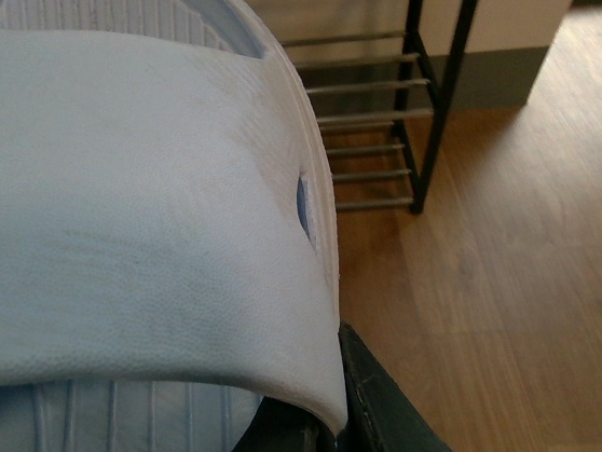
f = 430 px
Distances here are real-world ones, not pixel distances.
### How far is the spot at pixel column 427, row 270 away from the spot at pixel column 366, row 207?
About 5.5 in, straight-line.

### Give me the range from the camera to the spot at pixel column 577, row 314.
It's roughly 22.5 in from the lens.

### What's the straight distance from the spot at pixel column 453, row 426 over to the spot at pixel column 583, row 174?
I'd say 19.1 in.

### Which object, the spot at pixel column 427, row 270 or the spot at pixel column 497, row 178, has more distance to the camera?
Looks like the spot at pixel column 497, row 178.

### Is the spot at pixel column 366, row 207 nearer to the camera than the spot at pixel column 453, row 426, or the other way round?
It's the spot at pixel column 453, row 426.

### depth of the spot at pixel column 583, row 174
Roughly 28.2 in from the viewpoint.

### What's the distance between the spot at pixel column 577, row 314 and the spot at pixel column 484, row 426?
~8.2 in

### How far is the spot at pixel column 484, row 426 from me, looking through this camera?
19.4 in, roughly.

